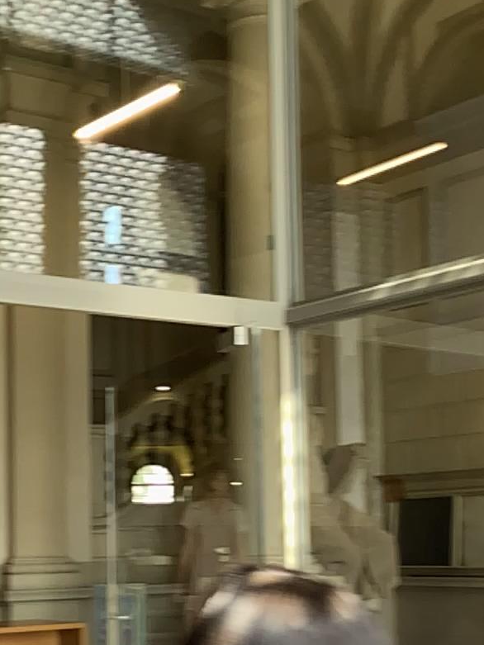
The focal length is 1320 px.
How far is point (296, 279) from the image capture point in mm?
3830

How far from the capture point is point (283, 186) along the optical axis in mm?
3868

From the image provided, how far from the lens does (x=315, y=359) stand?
3807mm

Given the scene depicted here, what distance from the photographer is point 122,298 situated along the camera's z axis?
3609 millimetres
